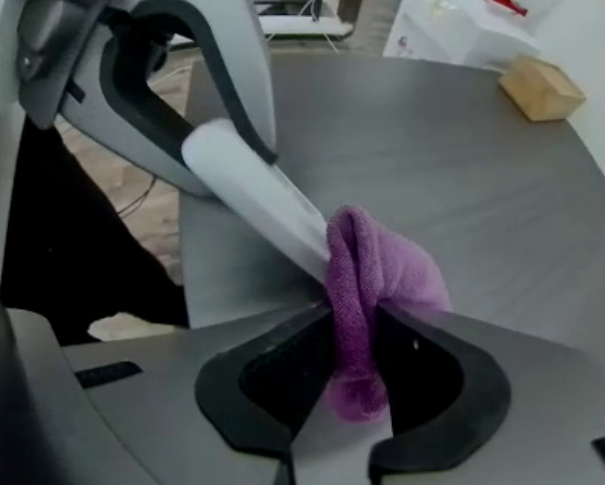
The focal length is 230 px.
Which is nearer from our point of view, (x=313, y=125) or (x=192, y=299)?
(x=192, y=299)

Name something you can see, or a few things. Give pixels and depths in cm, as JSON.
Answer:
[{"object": "purple cloth", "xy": [374, 276], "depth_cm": 10.5}]

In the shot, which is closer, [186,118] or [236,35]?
[236,35]

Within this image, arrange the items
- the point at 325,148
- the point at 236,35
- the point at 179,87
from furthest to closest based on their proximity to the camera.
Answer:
1. the point at 179,87
2. the point at 325,148
3. the point at 236,35

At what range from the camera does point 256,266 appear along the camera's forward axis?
0.181m

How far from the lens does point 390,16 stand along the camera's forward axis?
1778 mm

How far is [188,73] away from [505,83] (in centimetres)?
186.9

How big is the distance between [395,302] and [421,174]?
0.165 metres

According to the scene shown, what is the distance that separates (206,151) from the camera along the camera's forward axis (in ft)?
0.278

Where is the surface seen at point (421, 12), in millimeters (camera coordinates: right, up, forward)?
(259, 537, 323)

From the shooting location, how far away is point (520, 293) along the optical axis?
0.574 ft

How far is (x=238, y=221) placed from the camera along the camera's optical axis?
0.623ft

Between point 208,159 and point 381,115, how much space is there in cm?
22.7

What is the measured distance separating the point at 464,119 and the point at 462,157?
0.266 ft

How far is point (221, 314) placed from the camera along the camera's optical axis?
171 millimetres

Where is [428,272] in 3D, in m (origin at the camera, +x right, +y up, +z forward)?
(0.066, -0.018, 0.113)

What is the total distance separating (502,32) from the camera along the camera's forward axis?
8.66 inches

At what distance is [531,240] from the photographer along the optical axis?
19.1 centimetres
